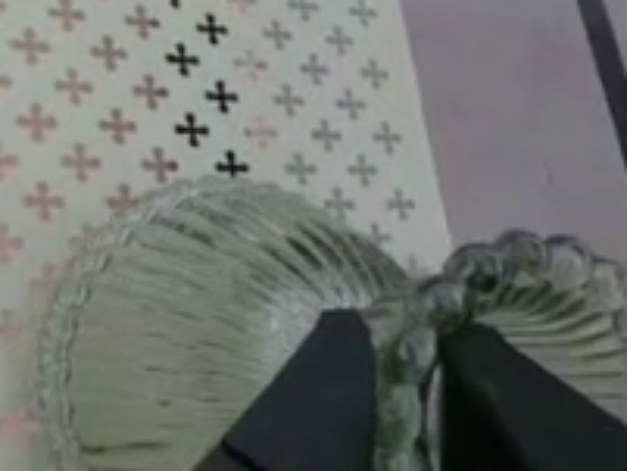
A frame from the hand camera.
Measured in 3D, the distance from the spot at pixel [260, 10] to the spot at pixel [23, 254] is 7.8 centimeters.
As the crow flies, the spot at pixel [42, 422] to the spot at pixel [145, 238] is 3.5 centimeters.
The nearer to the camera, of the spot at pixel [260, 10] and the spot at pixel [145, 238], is the spot at pixel [145, 238].
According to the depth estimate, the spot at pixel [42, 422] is 17.2 centimeters from the camera.
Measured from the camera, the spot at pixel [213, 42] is 21.2 centimeters away.
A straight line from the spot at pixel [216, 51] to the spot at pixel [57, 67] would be 3.5 centimeters long.
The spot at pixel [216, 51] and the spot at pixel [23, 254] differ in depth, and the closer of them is the spot at pixel [23, 254].
